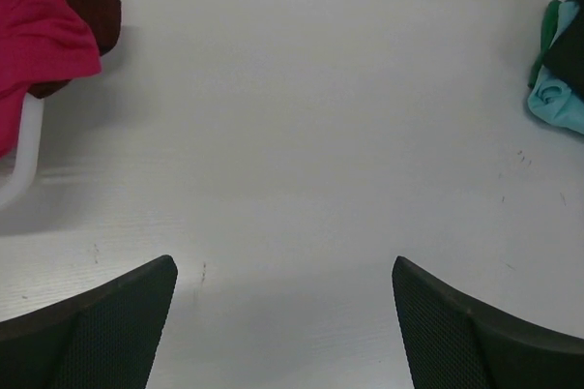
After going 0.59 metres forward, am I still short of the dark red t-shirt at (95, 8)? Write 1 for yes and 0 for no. 0
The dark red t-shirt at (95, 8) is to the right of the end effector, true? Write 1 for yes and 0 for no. 0
